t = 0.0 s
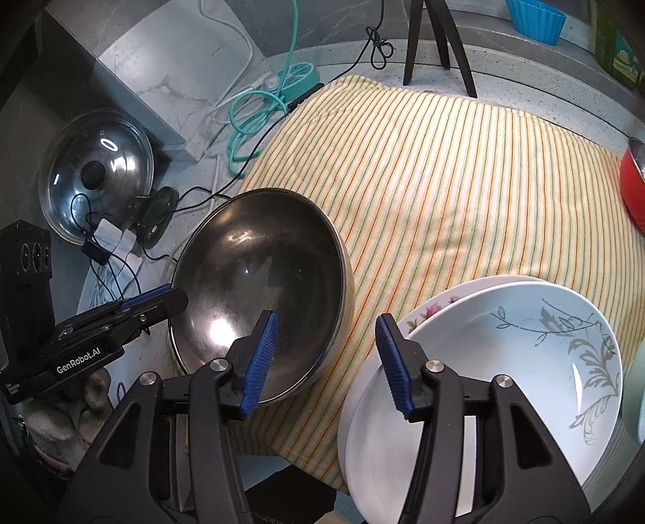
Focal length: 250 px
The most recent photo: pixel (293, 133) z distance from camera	11.3 inches
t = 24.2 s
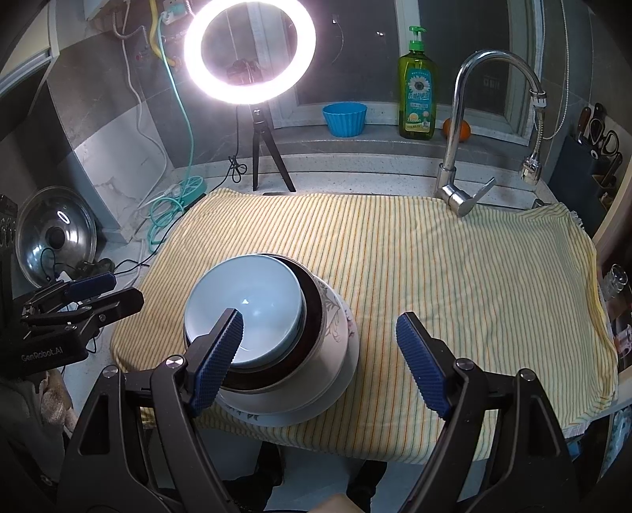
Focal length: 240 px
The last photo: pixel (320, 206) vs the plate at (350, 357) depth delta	8.8 inches
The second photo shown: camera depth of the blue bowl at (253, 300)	8.6 inches
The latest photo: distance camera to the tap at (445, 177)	15.6 inches
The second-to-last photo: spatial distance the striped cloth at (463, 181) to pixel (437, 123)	3.3 inches
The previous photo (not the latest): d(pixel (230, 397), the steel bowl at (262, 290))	4.8 inches
